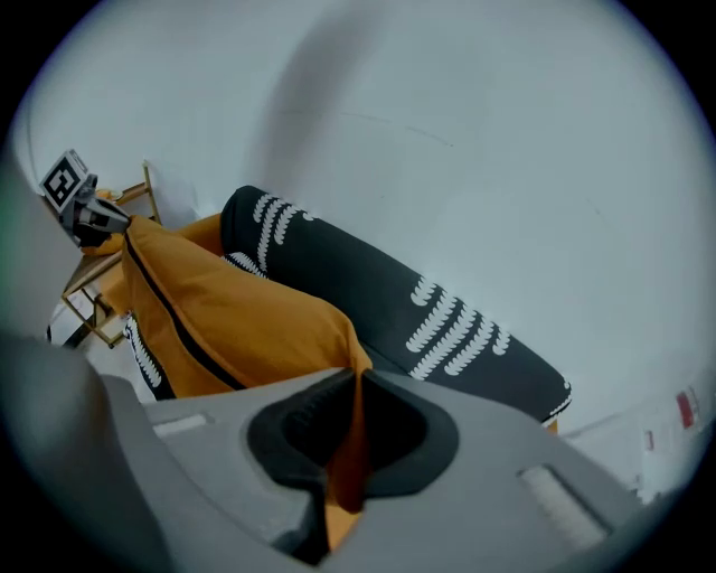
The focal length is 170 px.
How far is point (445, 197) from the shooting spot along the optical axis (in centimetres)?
31.0

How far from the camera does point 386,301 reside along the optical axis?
44.1 centimetres

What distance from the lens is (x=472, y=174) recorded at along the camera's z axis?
0.848 ft

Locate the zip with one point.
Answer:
(179, 326)

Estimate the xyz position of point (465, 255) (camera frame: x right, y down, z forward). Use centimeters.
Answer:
(24.8, -6.9, 35.1)

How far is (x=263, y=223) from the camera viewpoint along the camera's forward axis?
0.53 m

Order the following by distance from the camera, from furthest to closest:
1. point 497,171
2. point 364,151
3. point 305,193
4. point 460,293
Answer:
point 305,193 > point 460,293 > point 364,151 > point 497,171

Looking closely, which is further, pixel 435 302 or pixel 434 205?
pixel 435 302

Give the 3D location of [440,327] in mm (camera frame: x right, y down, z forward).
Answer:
(210, 107, 404)

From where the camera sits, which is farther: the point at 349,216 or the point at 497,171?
the point at 349,216

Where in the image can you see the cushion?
(224,315)

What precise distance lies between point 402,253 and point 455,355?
1.027 ft

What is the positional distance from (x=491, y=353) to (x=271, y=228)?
76.2cm

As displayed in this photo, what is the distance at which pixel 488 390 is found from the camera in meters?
0.39

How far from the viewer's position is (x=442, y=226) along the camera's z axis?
34.6 centimetres

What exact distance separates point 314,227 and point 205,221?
51.8 centimetres

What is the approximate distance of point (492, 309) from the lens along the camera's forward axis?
14.79 inches

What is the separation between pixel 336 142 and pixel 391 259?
13.13 inches

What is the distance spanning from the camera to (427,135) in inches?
10.17
